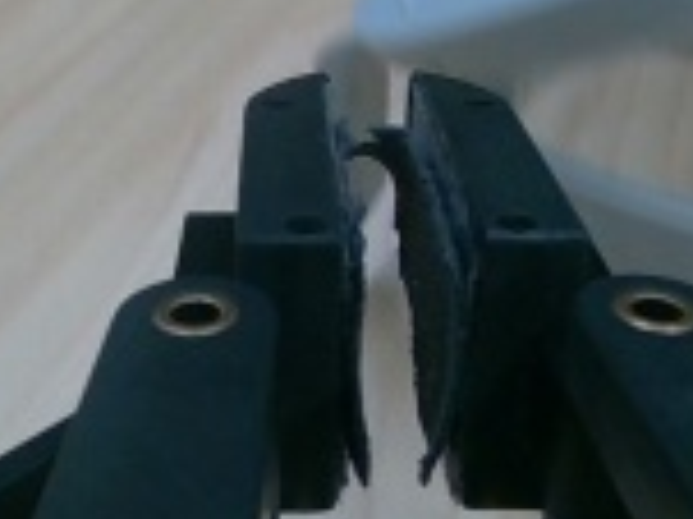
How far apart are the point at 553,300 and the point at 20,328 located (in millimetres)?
209

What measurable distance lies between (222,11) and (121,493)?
0.288 meters

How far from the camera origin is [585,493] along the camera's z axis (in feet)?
0.256

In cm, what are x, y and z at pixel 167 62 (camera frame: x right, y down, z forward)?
(-5.8, -6.4, 31.6)

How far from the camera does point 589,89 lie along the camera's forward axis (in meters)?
0.292

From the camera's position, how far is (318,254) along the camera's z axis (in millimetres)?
80

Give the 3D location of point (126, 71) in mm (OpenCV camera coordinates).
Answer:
(-71, -61, 315)

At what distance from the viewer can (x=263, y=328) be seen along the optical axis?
7.3 cm

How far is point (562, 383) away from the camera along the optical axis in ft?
0.257

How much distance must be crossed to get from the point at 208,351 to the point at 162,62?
26.1 cm

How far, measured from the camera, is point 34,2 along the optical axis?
0.340 metres

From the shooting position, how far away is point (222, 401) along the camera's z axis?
0.066m

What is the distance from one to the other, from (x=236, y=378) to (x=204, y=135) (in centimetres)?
23.6

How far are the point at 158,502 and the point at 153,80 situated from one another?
26.9cm

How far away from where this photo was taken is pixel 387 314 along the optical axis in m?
0.253

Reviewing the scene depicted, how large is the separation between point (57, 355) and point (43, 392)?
0.011 m

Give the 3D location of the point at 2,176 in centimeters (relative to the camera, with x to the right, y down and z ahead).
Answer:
(-10.3, -2.5, 29.3)

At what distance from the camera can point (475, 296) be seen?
3.18 inches
